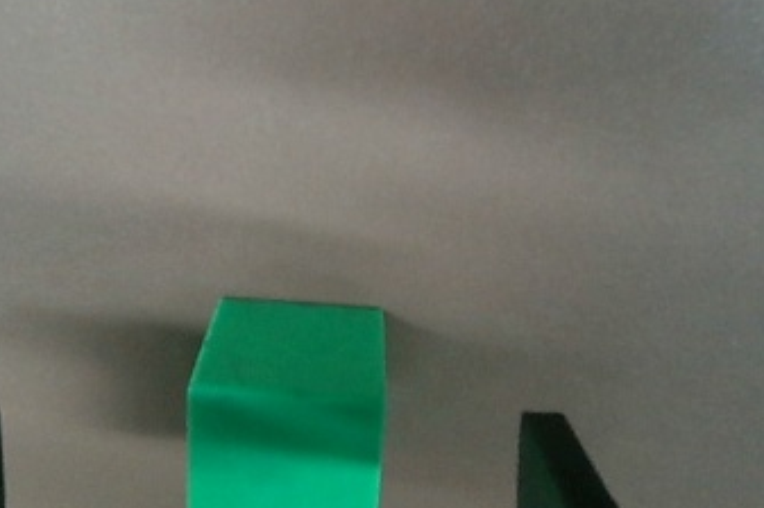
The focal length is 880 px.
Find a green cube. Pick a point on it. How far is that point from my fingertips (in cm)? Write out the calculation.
Where the fingertips would meet: pixel (262, 466), depth: about 16.4 cm
Green cube: pixel (289, 425), depth: about 14.9 cm
Ahead = object depth - fingertip depth = 14.9 - 16.4 = -1.5 cm
Right of the fingertips: about 0.5 cm
Down from the fingertips: about -1.3 cm
Distance = sqrt(ahead^2 + right^2 + down^2) = sqrt((-1.5)^2 + 0.5^2 + (-1.3)^2) = 2.0 cm
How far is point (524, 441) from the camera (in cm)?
14.2
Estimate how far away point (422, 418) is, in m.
0.18
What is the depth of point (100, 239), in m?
0.18
